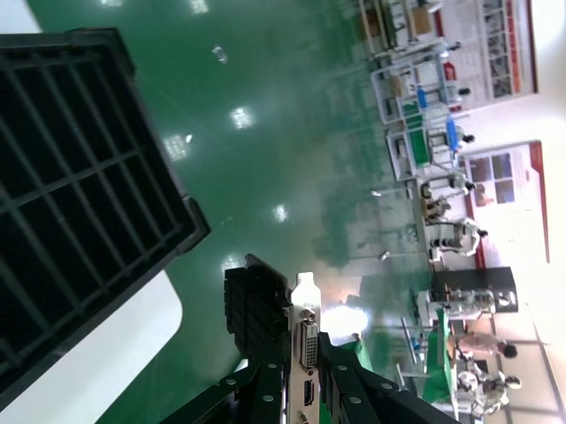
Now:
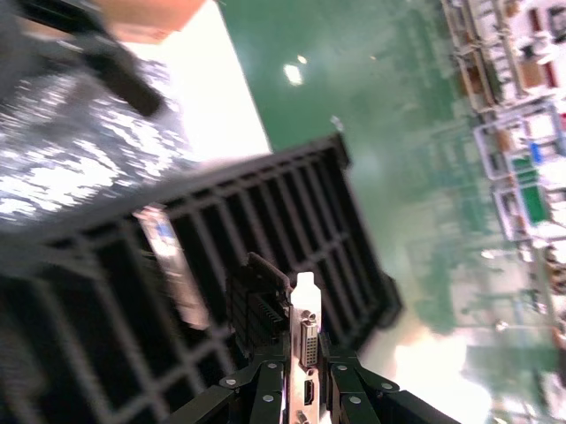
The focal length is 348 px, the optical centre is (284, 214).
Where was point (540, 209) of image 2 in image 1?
[424, 152]
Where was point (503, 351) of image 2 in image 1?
[388, 276]
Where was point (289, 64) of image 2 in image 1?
out of view
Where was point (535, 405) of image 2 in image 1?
[409, 317]
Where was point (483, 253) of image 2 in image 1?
[374, 193]
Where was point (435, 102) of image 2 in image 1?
[333, 42]
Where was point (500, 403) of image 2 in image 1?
[381, 319]
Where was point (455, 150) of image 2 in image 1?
[351, 93]
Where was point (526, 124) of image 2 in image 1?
[416, 71]
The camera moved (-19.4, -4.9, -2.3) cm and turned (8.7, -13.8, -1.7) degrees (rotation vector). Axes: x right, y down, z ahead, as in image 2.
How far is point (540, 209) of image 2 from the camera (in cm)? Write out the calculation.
Same point in image 1: (424, 152)
Lens distortion: small
Corrected for the turn = (424, 152) rotated by (-8.7, 13.8, 1.7) degrees = (532, 207)
Shift in x = 532 - 540 = -8 px, too small to triangulate
Depth by eye ~ 603.3 cm
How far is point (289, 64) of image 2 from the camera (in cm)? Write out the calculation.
Same point in image 1: out of view, so can't triangulate
Depth by eye ~ 206.3 cm
